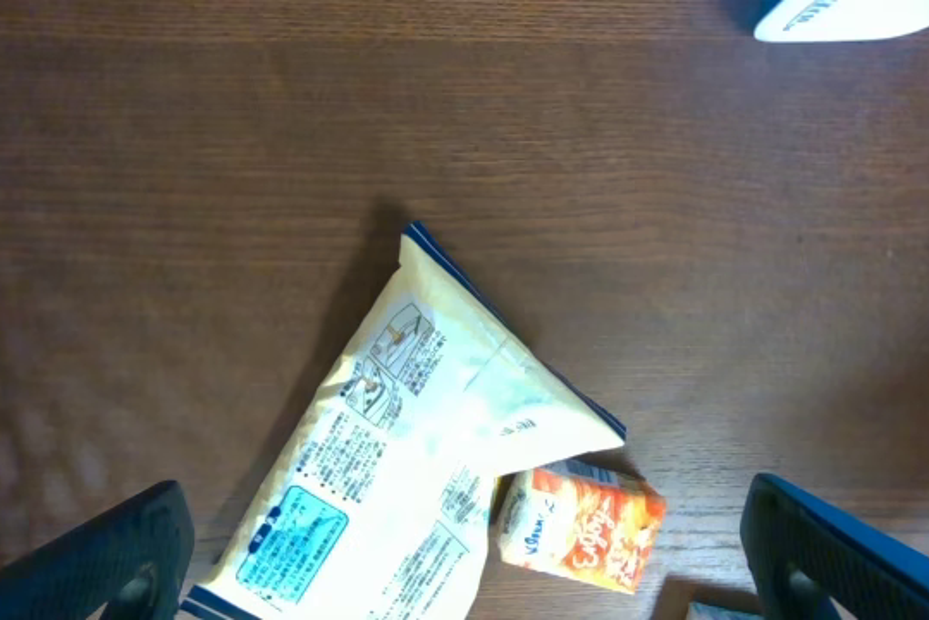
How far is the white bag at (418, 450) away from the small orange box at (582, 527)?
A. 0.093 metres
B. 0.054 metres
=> A. 0.093 metres
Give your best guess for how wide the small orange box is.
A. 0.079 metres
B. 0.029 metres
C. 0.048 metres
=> A. 0.079 metres
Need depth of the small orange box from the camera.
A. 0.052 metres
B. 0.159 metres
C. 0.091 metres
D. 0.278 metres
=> D. 0.278 metres
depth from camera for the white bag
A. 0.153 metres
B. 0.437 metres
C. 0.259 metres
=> C. 0.259 metres
